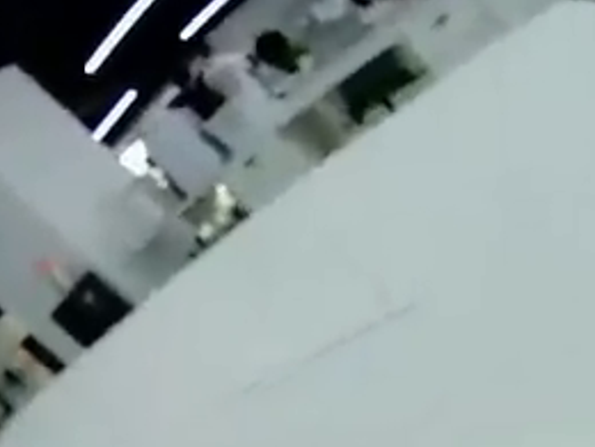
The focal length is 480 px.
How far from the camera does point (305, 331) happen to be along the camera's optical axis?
48.8cm

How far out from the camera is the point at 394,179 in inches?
25.91

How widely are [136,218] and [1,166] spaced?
972 mm

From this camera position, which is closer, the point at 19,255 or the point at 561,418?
the point at 561,418

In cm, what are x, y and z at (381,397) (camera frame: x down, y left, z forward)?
(12.1, -6.3, 32.5)

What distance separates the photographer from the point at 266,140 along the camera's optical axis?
2393 mm

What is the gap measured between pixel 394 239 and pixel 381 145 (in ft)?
1.166

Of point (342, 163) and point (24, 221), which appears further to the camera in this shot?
point (24, 221)

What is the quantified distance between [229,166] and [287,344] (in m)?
2.101

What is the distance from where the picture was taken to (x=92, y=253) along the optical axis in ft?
9.139

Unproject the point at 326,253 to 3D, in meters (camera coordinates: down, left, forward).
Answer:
(0.038, -0.037, 0.615)

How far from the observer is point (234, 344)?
0.588 m

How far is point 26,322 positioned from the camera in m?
3.017

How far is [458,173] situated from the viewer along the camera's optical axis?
0.530 metres

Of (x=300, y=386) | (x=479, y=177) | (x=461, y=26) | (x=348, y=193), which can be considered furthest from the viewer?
(x=461, y=26)

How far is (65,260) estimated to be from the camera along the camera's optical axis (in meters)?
2.773

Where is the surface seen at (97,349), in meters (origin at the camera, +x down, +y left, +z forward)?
(0.359, 0.586, 1.280)

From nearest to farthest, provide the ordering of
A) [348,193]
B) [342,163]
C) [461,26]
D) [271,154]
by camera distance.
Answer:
[348,193], [342,163], [461,26], [271,154]

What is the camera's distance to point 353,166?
853mm

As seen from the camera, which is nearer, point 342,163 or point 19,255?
point 342,163

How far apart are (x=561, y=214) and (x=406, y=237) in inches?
7.31

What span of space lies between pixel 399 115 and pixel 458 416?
2.374ft

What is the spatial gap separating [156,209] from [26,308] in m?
1.297
